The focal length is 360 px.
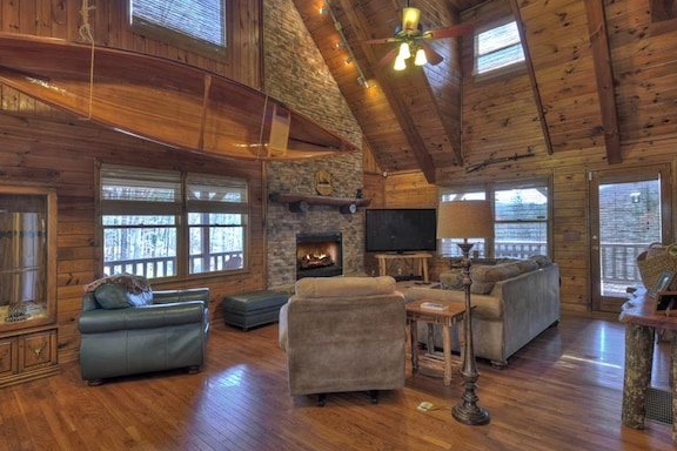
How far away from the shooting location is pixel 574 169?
19.0 feet

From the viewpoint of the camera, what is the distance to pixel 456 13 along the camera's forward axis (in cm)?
616

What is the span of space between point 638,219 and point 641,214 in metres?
0.07

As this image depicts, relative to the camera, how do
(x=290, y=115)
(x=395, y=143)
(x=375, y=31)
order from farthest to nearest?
1. (x=395, y=143)
2. (x=375, y=31)
3. (x=290, y=115)

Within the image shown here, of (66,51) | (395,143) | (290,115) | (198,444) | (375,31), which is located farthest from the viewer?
(395,143)

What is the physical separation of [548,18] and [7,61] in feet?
19.5

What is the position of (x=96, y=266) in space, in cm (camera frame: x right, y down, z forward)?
(-262, 44, 383)

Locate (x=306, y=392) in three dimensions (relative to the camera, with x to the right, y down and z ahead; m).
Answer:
(-0.24, 1.25, 2.71)

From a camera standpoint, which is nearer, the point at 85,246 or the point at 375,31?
the point at 85,246

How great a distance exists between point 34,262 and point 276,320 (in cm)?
280

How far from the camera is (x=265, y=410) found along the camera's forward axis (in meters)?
2.69

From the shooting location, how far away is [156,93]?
148 inches

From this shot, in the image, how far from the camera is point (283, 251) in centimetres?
592

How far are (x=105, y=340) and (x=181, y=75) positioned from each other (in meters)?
2.69

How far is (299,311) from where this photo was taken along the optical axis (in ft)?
8.59

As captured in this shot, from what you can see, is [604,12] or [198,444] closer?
[198,444]

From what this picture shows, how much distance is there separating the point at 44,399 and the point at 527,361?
169 inches

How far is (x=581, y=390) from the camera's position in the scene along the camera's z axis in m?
3.02

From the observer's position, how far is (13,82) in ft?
9.01

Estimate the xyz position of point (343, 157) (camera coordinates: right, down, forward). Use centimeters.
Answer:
(10, -133, 700)

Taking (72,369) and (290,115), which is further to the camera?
(290,115)

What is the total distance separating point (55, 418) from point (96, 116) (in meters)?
2.49

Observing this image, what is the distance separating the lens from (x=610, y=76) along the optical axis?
4731mm
